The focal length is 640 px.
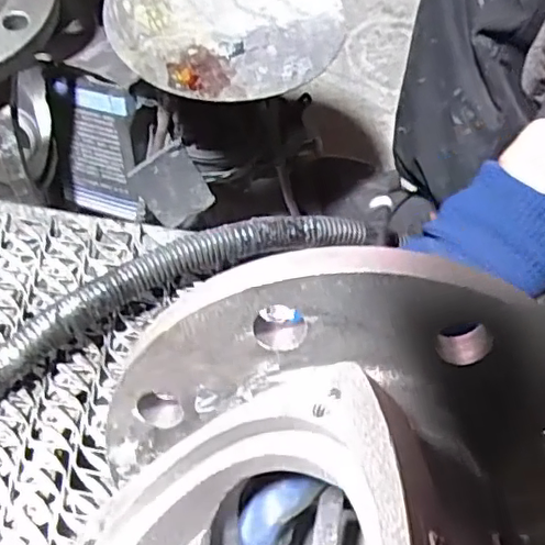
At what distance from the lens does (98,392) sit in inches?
14.27

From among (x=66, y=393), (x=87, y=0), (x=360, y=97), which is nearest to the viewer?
(x=66, y=393)

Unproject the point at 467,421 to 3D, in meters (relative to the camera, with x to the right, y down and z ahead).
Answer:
(0.069, 0.053, 0.229)

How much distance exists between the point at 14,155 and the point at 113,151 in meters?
0.083

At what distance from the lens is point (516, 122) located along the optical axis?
1.486 feet

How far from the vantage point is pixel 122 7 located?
0.465 metres

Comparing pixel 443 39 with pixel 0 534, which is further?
pixel 443 39

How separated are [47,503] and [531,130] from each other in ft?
0.994

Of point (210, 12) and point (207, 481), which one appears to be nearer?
point (207, 481)

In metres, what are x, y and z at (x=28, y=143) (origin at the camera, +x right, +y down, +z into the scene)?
(-0.255, -0.134, 0.668)

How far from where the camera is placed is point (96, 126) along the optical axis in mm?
550

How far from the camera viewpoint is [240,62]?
0.448 meters

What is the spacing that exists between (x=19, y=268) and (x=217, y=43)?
7.99 inches

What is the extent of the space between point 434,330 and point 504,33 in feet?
0.926

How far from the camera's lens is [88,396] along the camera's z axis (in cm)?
36.1

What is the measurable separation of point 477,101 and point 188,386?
0.323 metres

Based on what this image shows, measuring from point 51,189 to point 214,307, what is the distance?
1.486 feet

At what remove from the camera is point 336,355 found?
0.729 feet

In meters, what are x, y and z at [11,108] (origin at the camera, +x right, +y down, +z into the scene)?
(-0.201, -0.126, 0.494)

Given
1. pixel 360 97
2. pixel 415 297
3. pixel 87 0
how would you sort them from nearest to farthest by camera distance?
pixel 415 297 < pixel 87 0 < pixel 360 97

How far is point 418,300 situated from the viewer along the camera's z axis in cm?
20.9

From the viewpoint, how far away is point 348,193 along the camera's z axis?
64.9 centimetres

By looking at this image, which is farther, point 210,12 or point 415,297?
point 210,12
